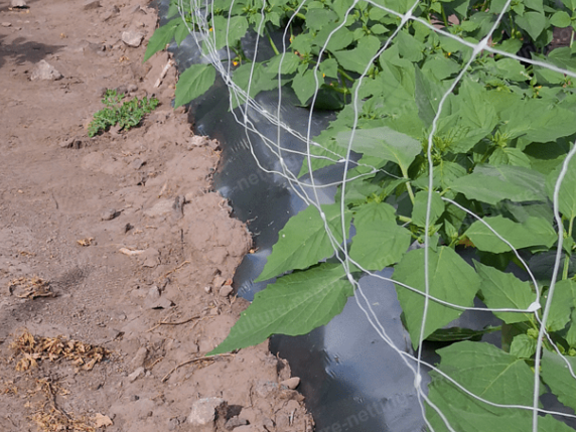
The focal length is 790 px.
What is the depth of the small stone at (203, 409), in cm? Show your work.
Opposite edges: (188, 423), (223, 399)
Real size ≈ 10.4 cm
Size in pixels = √((223 - 188)² + (423 - 399)²) = 42 px
Depth = focal length · real size / size in pixels = 790 · 10.4 / 42 = 195.6 cm
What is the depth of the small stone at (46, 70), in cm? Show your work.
Opposite edges: (29, 77), (62, 76)
Real size ≈ 17.4 cm
Size in pixels = √((62 - 29)² + (77 - 76)²) = 33 px
Depth = focal length · real size / size in pixels = 790 · 17.4 / 33 = 416.5 cm
